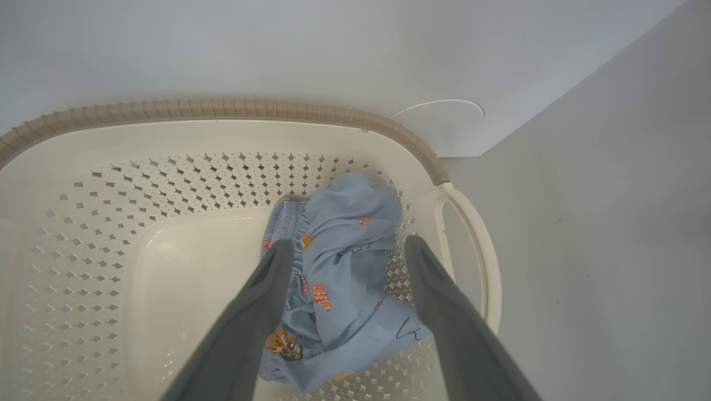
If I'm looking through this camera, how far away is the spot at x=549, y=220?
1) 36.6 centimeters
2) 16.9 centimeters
1
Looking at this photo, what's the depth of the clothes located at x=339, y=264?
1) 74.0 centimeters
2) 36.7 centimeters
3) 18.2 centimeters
3
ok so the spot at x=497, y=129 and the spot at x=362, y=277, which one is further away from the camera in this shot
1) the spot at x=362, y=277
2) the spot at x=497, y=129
2
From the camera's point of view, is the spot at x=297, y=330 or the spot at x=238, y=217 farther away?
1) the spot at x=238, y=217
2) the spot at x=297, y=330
1
